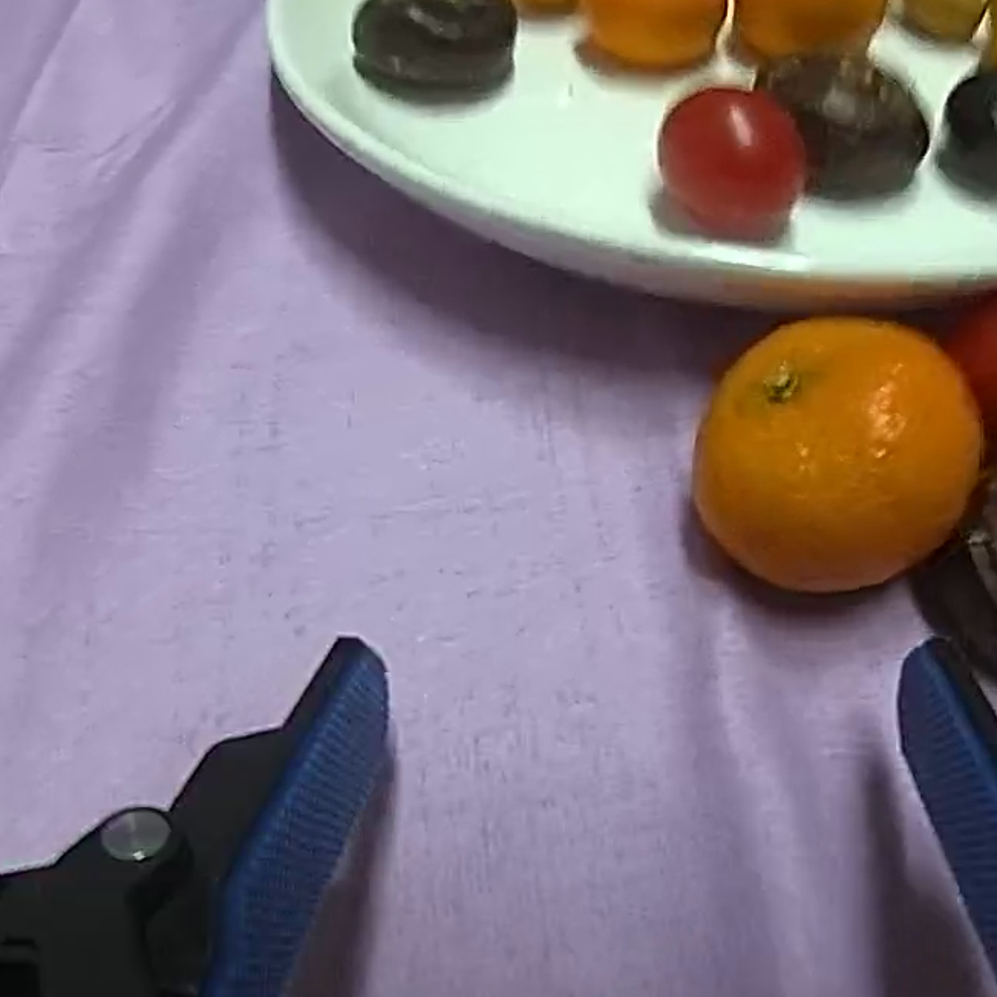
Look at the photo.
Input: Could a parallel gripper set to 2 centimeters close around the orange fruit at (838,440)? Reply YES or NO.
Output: NO
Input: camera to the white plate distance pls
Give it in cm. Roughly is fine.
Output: about 21 centimeters
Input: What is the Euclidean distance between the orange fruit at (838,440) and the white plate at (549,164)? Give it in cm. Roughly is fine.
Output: about 11 centimeters
